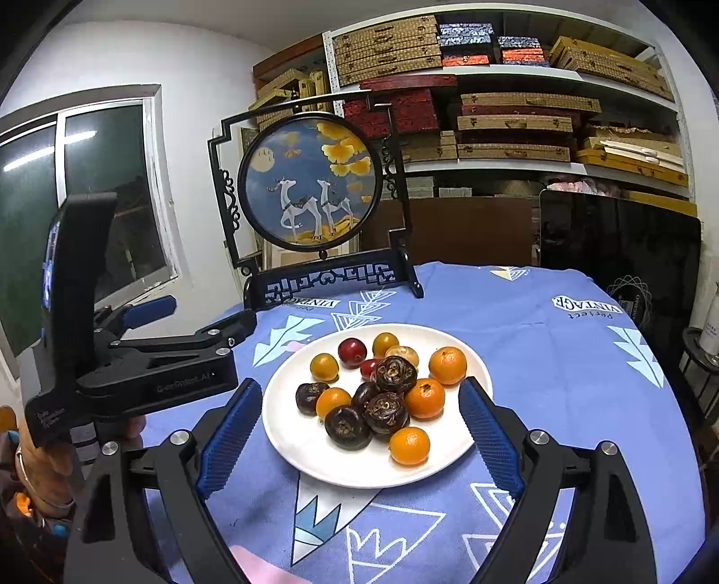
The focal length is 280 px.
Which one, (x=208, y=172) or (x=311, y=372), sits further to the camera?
(x=208, y=172)

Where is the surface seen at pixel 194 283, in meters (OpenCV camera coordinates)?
(-0.887, -0.118, 1.283)

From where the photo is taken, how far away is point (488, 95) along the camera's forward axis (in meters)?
0.89

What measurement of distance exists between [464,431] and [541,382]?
5.32 inches

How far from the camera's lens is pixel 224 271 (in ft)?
4.73

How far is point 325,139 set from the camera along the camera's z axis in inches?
19.27

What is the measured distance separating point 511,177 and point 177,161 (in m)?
1.64

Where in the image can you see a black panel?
(616, 242)

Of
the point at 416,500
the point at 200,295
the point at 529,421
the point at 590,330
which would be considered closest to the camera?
the point at 416,500

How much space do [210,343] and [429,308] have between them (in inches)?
17.24

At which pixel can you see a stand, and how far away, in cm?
(314, 197), 53.7 cm

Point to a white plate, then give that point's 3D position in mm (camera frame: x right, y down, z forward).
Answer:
(310, 442), at (-52, 141, 259)

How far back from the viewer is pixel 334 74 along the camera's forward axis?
106.0 cm

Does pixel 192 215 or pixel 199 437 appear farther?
pixel 192 215

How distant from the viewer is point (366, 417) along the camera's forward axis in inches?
9.56

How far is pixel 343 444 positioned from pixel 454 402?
12.8 centimetres

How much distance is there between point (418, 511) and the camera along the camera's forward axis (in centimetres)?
18.0

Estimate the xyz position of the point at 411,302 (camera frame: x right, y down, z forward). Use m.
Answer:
(0.101, -0.008, 0.555)

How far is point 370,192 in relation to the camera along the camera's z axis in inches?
21.35

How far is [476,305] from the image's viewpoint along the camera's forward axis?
1.611 feet
